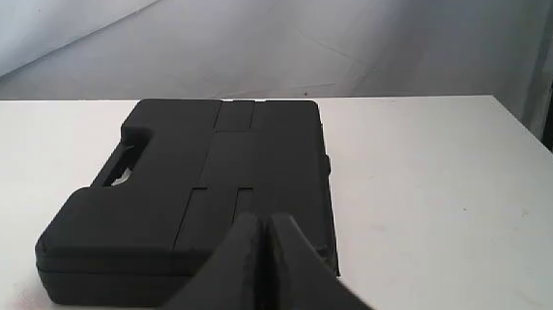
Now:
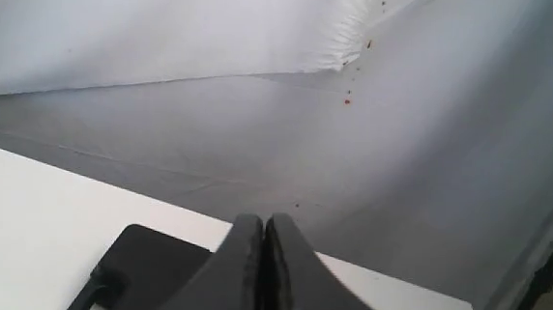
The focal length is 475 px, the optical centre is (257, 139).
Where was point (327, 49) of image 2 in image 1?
out of view
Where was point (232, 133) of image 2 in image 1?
[220, 41]
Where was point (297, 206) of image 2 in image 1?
[306, 93]
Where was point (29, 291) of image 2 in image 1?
[67, 179]
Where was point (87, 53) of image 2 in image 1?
[57, 7]
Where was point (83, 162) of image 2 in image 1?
hidden
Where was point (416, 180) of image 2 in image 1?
[410, 23]
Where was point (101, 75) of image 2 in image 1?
[78, 25]
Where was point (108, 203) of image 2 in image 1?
[119, 110]
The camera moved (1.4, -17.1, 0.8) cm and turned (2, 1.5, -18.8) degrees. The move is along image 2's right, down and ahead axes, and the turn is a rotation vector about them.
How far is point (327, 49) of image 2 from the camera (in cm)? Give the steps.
In image 1: out of view, so can't triangulate
Depth: about 81.5 cm
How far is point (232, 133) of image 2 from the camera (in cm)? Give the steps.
In image 1: (220, 41)
Lens distortion: small
With the camera's turn undone = (220, 41) rotated by (-2, -1.5, 18.8) degrees = (239, 49)
Parallax in y = 49 - 133 = -84 px
Pixels from centre = 49 - 139 = -90 px
Depth = (focal length * move down - pixels from centre * move ahead) / parallax = (475 * (-17.1) - (-90) * 0.8) / (-84) = (-8122.5 - (-72)) / (-84) = -8050.5 / (-84) = 95.8 cm
